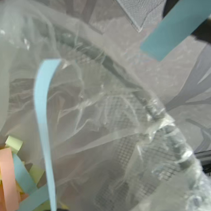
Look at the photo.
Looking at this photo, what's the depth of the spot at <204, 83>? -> 22.9 in
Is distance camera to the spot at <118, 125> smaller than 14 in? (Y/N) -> Y
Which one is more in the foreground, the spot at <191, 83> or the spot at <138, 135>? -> The spot at <138, 135>
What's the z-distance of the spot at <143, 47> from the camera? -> 5.1 in
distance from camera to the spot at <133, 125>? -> 6.5 in
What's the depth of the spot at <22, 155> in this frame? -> 9.8 in
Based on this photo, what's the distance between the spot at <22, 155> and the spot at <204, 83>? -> 19.9 in
